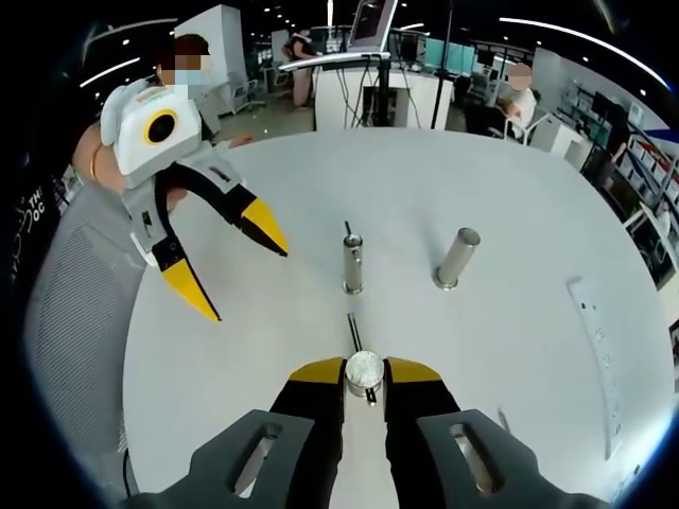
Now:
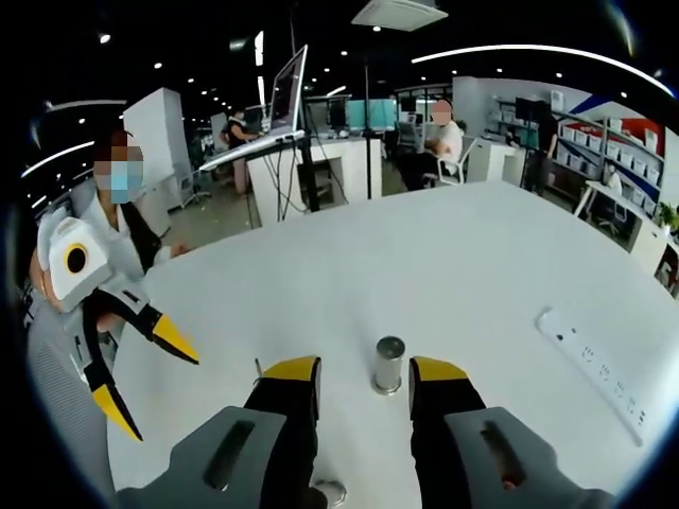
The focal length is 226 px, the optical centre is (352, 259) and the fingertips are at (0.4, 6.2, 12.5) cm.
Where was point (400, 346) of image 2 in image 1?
[475, 235]
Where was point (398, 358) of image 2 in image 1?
[472, 247]
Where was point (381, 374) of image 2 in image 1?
[444, 269]
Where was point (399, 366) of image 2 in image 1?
[468, 258]
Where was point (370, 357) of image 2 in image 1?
[433, 254]
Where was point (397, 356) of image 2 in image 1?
[473, 244]
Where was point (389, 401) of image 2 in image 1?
[449, 295]
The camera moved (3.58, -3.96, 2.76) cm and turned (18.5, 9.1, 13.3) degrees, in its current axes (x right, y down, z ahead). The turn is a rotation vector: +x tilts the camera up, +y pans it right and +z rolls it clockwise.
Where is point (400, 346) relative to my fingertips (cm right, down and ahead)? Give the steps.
Match in image 1: (475, 235)
Lens distortion: too large to triangulate
Depth by eye ≈ 14.1 cm
Right of the camera ≈ 3.2 cm
Down from the camera ≈ 5.8 cm
Offset = (right, down, depth) - fingertips = (3.2, 5.8, 14.1) - (0.4, 6.2, 12.5) = (2.8, -0.4, 1.6) cm
Would closing now pinch that exact spot? no
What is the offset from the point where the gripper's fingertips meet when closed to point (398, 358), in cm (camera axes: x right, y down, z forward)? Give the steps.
Match in image 1: (472, 247)
Lens distortion: too large to triangulate
Depth by eye ≈ 13.6 cm
Right of the camera ≈ 3.0 cm
Down from the camera ≈ 6.5 cm
Offset = (right, down, depth) - fingertips = (3.0, 6.5, 13.6) - (0.4, 6.2, 12.5) = (2.6, 0.3, 1.1) cm
Would closing now pinch that exact spot? maybe
